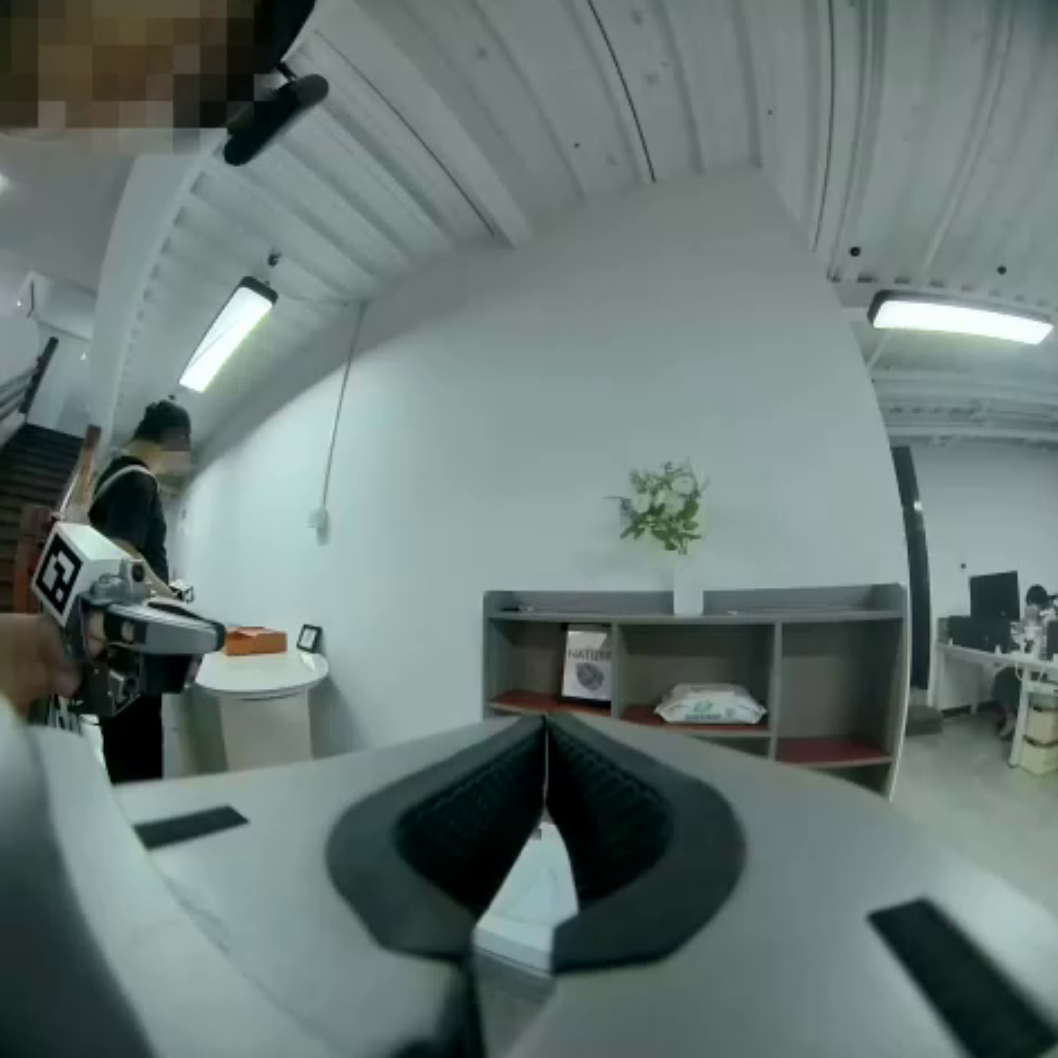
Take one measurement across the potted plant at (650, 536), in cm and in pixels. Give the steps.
Actual span ≈ 16.2 cm
Edge pixels: (622, 535), (700, 538)
Span in the image = √((700 − 622)² + (538 − 535)²) = 78 px
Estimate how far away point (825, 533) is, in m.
0.629
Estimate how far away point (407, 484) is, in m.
1.165
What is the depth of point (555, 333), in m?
0.999
